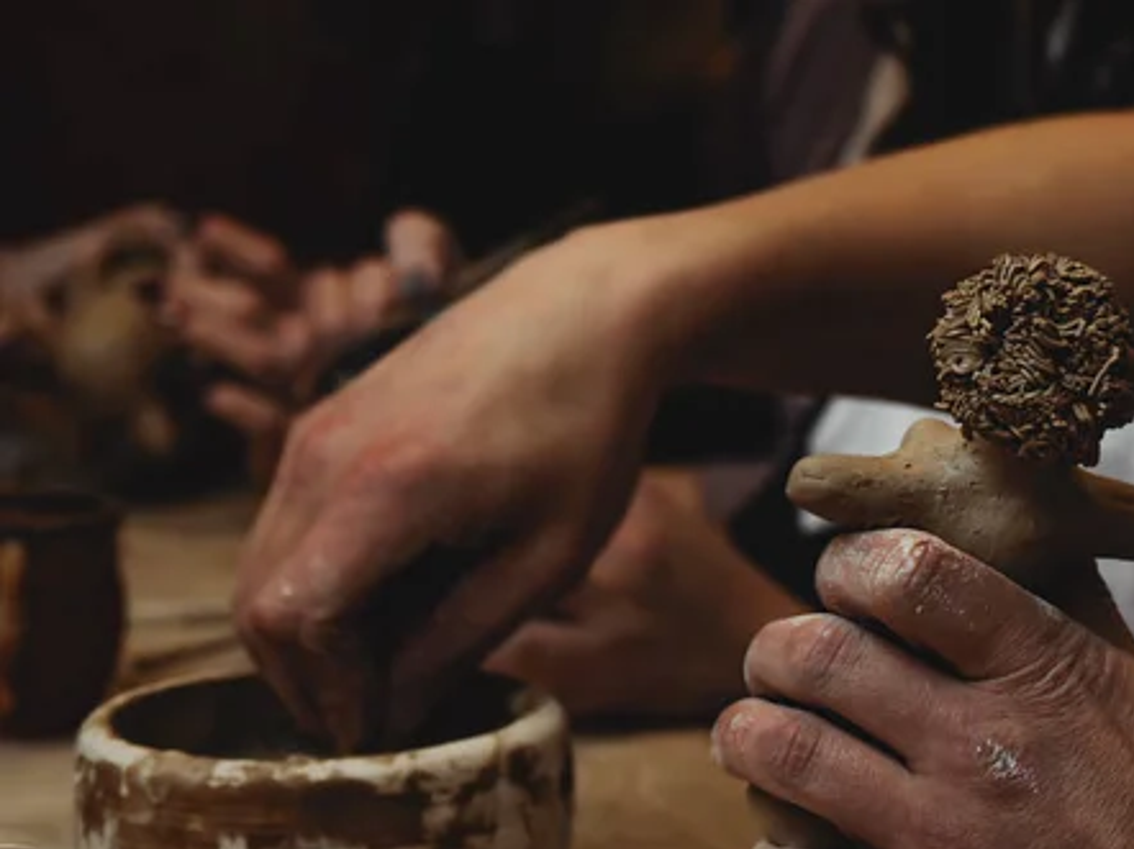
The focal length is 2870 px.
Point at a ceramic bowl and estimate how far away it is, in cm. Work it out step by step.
Pixel: (319, 842)
Edge pixels: (78, 832), (565, 842)
Size in pixels = √((565 - 78)² + (842 - 832)²) = 487 px
Real size ≈ 13.2 cm
Depth = focal length × real size / size in pixels = 2870 × 13.2 / 487 = 77.8 cm
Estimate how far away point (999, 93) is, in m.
1.158
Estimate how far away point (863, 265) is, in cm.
85.9
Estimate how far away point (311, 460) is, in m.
0.837
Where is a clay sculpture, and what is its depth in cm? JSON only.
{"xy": [1012, 460], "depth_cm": 69.1}
